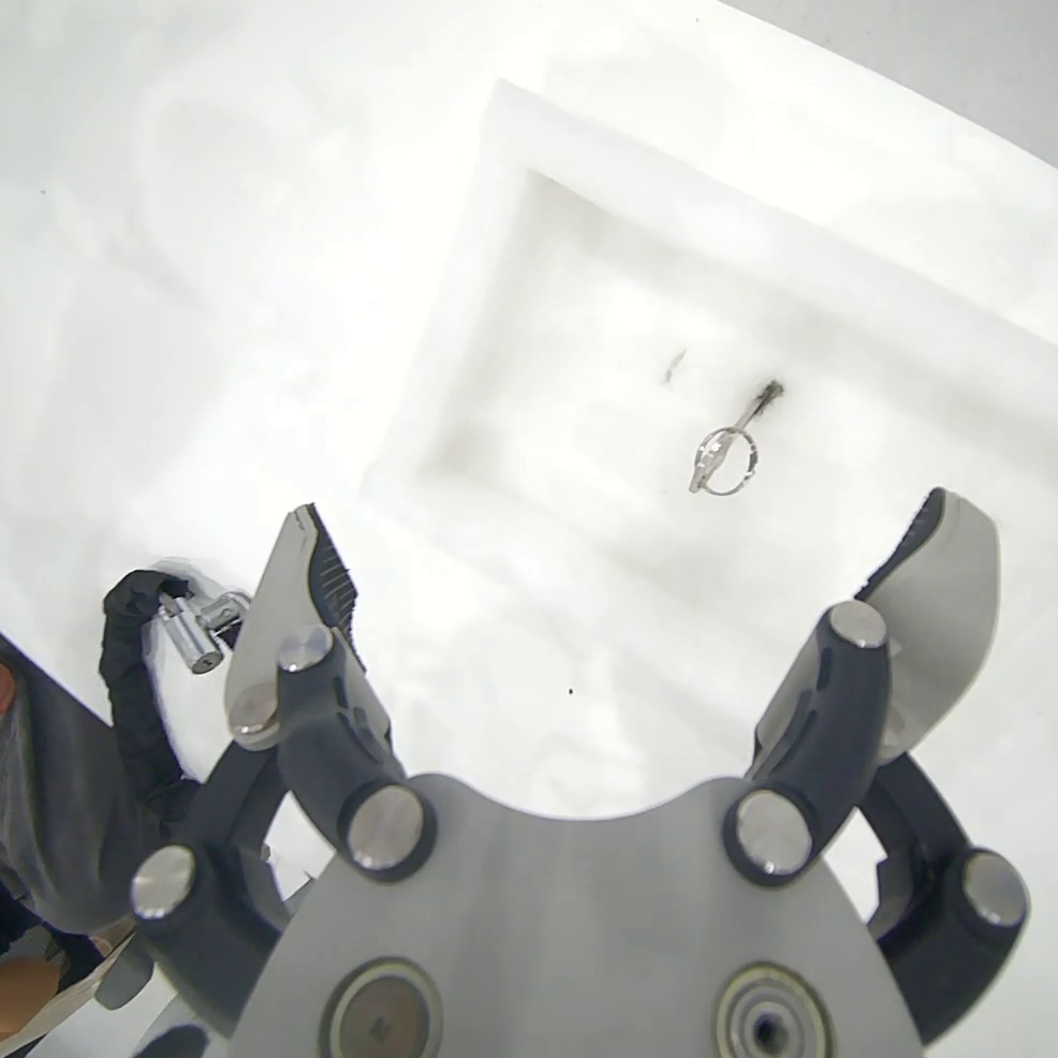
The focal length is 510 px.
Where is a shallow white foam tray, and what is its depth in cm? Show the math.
Pixel: (615, 303)
Edge pixels: (675, 682), (882, 260)
Size in pixels = √((882 - 675)² + (682 - 260)²) = 470 px
Physical size ≈ 20.1 cm
Depth = focal length × physical size / size in pixels = 510 × 20.1 / 470 = 21.8 cm
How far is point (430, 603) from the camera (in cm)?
27.9
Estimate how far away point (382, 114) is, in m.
0.207
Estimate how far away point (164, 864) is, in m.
0.065
